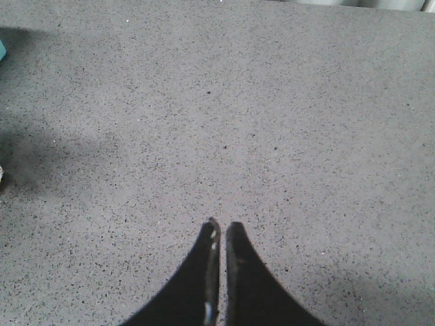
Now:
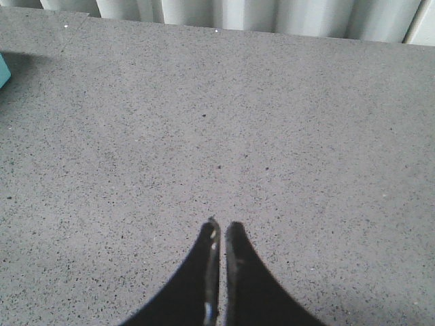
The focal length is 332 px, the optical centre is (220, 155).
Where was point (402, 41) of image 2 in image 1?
[421, 9]
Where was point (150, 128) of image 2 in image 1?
[152, 106]
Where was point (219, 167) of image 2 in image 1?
[225, 147]
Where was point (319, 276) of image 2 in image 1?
[330, 261]
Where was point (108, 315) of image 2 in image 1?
[112, 301]
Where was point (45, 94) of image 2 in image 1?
[43, 72]
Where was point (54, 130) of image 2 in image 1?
[52, 109]
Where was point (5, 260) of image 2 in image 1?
[6, 245]
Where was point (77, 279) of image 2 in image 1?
[81, 264]
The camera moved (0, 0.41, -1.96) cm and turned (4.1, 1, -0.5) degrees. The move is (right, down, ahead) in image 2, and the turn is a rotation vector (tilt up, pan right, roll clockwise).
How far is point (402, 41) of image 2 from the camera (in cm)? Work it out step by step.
Match in image 1: (421, 9)
Lens distortion: small
Without the rotation = (421, 9) rotated by (-4.1, -1, 0.5) degrees = (409, 39)
Shift in x = 409 - 402 = 7 px, too small to triangulate
Depth by eye ~ 56.6 cm
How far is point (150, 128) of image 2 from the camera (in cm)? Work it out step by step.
Match in image 1: (152, 106)
Lens distortion: small
Without the rotation = (152, 106) rotated by (-4.1, -1, 0.5) degrees = (147, 129)
Shift in x = 147 - 150 = -3 px, too small to triangulate
Depth by eye ~ 45.9 cm
